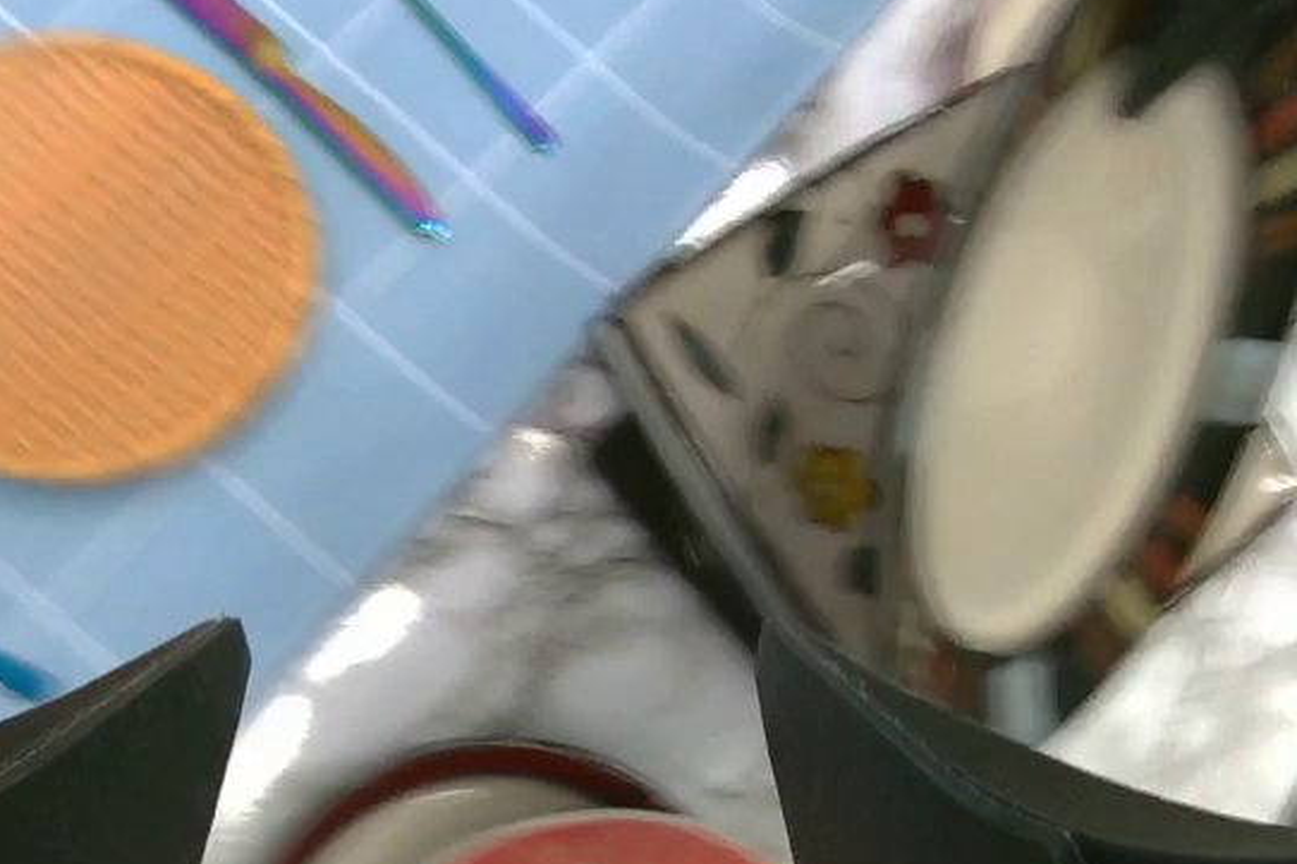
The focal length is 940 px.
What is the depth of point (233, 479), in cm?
36.7
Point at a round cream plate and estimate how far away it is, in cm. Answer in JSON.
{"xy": [1092, 283], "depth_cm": 24.6}
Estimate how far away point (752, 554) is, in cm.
33.3
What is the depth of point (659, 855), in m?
0.34
